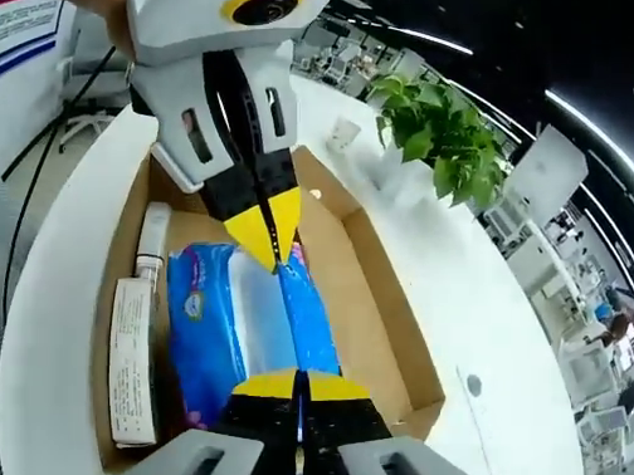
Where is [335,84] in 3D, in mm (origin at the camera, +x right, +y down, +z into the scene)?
(396, -3045, 4662)

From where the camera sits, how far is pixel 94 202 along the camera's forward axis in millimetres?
246

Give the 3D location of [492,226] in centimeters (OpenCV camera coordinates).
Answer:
(207.6, -14.1, 264.8)

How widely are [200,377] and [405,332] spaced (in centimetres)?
24.5

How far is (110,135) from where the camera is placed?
1.110 feet

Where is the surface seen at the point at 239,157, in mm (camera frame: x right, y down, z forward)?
(-36, -38, 118)

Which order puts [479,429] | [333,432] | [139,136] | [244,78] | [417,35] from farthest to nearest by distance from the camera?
[417,35] > [139,136] > [479,429] > [244,78] > [333,432]

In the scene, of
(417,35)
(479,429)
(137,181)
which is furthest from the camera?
(417,35)

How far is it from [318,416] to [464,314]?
472 mm

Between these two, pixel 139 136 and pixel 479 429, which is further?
pixel 139 136

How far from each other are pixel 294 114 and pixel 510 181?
556.8cm

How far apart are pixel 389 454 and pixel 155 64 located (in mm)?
151

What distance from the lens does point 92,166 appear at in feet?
0.91

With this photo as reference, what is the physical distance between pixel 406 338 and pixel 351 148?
0.60 m

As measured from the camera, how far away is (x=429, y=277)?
46.3 cm

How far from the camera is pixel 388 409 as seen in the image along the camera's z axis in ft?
0.74

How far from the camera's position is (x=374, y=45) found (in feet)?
16.63

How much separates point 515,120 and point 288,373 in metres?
6.55

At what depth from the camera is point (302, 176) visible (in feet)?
1.09

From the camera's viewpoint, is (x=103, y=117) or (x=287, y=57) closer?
(x=287, y=57)

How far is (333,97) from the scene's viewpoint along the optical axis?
128.0 cm

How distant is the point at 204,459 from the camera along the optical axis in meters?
0.04

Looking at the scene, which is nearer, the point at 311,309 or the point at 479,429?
the point at 311,309
